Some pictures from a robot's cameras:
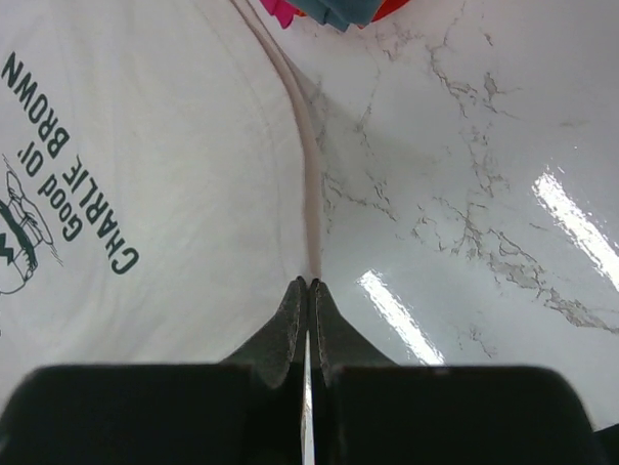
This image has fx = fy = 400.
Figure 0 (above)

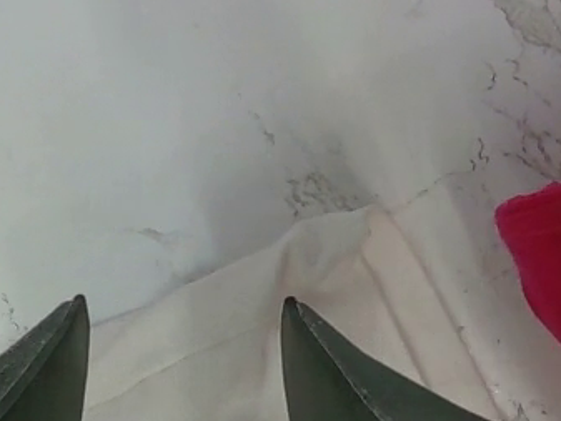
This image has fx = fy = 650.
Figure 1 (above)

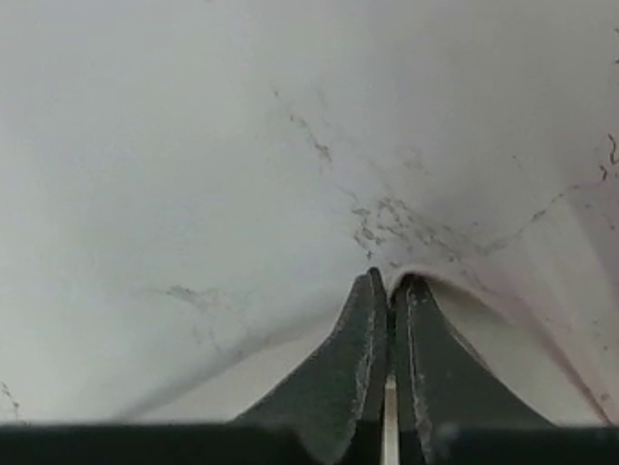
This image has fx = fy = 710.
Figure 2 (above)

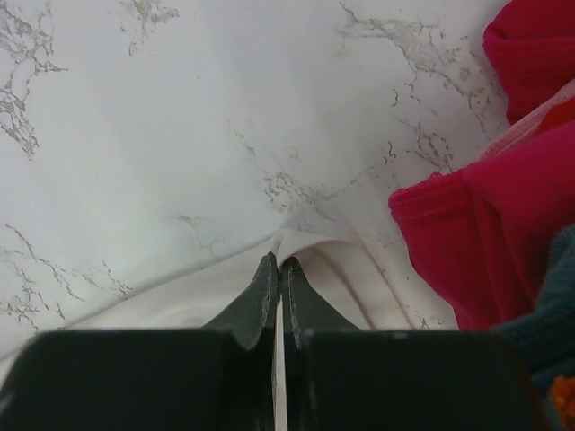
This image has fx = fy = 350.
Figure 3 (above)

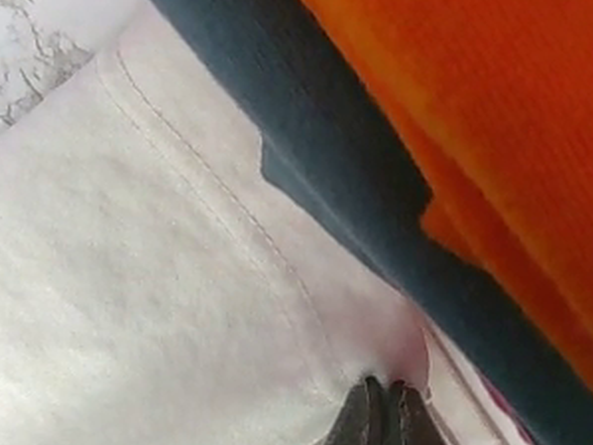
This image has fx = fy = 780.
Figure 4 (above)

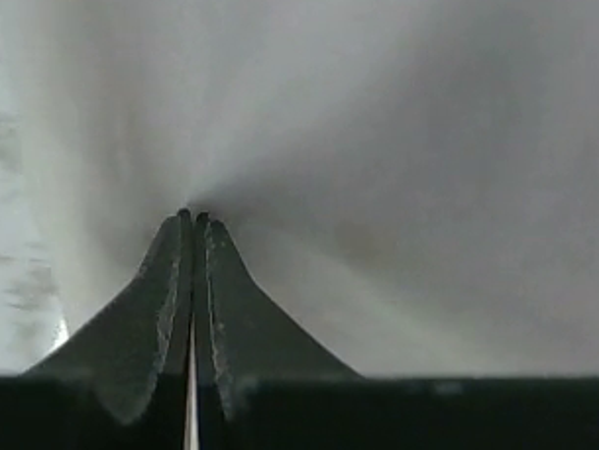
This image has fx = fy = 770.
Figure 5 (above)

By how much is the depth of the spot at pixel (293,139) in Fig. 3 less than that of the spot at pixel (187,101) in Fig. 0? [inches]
4.4 inches.

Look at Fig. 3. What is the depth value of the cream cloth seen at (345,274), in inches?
6.3 inches.

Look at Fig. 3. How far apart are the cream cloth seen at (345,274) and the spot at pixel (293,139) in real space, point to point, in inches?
2.6 inches.

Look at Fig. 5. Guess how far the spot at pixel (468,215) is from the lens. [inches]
5.5 inches.

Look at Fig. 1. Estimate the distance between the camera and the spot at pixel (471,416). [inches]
3.5 inches.

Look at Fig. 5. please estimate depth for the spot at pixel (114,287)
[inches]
6.4 inches.

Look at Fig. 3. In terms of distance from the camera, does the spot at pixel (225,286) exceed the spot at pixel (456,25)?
Yes.

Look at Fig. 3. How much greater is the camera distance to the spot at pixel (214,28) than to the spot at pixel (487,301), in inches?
2.6 inches.

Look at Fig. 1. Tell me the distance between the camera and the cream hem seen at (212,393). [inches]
8.2 inches.

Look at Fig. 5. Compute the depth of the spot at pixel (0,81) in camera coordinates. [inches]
5.9 inches.

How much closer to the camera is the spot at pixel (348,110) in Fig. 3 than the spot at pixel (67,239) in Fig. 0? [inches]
7.9 inches.

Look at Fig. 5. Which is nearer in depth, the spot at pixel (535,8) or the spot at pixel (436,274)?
The spot at pixel (535,8).

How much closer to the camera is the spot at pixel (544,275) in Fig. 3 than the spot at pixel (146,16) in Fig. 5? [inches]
1.9 inches.

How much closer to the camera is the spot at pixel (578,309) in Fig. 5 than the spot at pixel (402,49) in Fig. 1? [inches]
2.6 inches.

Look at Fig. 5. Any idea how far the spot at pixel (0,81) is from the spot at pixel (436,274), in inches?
3.7 inches.

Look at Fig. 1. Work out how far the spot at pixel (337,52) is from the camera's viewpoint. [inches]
8.3 inches.

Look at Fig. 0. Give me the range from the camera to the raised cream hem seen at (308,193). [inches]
9.7 inches.

